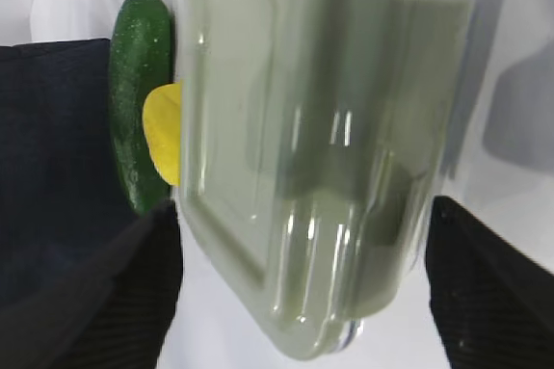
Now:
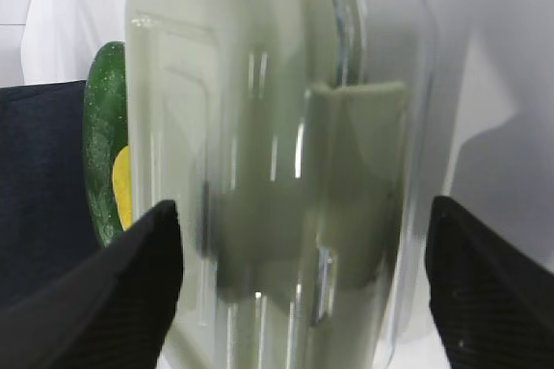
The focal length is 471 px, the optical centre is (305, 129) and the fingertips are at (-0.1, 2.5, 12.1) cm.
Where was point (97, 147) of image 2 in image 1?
[123, 94]
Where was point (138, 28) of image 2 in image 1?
out of view
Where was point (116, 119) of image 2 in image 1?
[141, 67]
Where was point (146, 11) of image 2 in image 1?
out of view
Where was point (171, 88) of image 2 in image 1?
[235, 3]
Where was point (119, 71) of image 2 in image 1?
[146, 19]
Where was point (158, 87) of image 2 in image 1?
[219, 4]
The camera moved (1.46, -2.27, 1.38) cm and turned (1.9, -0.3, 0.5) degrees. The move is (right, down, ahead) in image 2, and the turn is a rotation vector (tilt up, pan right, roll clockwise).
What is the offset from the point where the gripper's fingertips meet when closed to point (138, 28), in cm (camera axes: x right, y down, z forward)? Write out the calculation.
In image 1: out of view, so can't triangulate
Depth by eye ≈ 13.6 cm
Right of the camera = (x - centre x) · depth / focal length = (138 - 305) · 13.6 / 471 = -4.8 cm
Down from the camera = (y - centre y) · depth / focal length = (28 - 129) · 13.6 / 471 = -2.9 cm
Offset = (right, down, depth) - fingertips = (-4.8, -2.9, 13.6) - (-0.1, 2.5, 12.1) = (-4.7, -5.4, 1.5) cm
Would closing now pinch that exact spot? no
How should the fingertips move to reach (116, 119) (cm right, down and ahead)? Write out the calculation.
In image 1: (141, 67)
Lens distortion: small
With the camera's turn undone = (141, 67) rotated by (-1.9, 0.3, -0.5) degrees = (144, 84)
Disparity in y = 84 - 119 = -35 px
Pixels from centre = 84 - 129 = -45 px
Depth = (focal length · move down - pixels from centre · move ahead) / disparity = (471 · (-2.27) - (-45) · 1.38) / (-35) = (-1069.17 - (-62.1)) / (-35) = -1007.07 / (-35) = 28.8 cm
Right of the camera = (x - centre x) · depth / focal length = (116 - 305) · 28.8 / 471 = -11.6 cm
Down from the camera = (y - centre y) · depth / focal length = (119 - 129) · 28.8 / 471 = -0.6 cm
Offset = (right, down, depth) - fingertips = (-11.6, -0.6, 28.8) - (-0.1, 2.5, 12.1) = (-11.5, -3.1, 16.7) cm
Would closing now pinch that exact spot? no
